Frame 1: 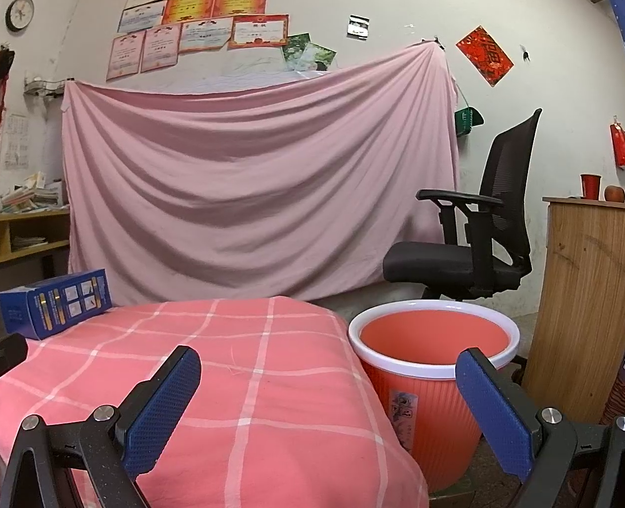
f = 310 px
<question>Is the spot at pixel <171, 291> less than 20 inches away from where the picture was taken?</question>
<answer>No.</answer>
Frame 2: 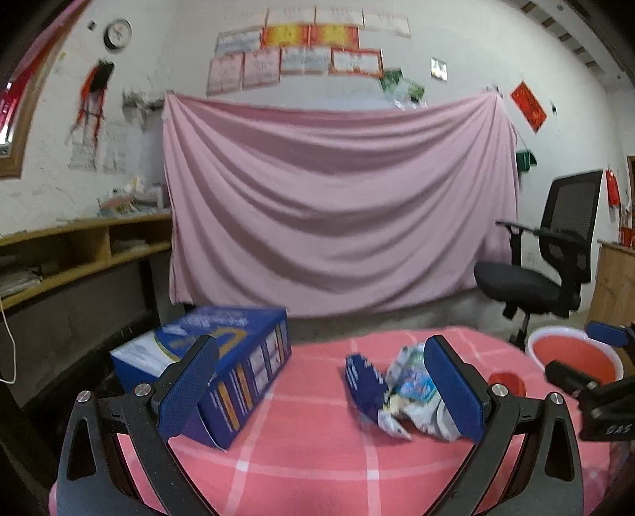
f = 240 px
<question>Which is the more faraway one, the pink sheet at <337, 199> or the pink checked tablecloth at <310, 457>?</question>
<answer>The pink sheet.</answer>
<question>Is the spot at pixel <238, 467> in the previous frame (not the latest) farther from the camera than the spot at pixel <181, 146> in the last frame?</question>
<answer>No.</answer>
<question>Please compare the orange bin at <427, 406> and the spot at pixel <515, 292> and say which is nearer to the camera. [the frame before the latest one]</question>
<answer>The orange bin at <427, 406>.</answer>
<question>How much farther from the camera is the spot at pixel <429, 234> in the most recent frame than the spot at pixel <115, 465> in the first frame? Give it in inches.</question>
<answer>39.0 inches.</answer>
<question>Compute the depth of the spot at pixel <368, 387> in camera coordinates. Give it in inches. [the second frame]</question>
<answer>8.9 inches.</answer>
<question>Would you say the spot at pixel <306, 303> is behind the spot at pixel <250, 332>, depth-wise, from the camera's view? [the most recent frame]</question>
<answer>Yes.</answer>
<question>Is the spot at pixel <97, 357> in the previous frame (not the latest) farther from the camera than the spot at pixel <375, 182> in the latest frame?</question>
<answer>No.</answer>
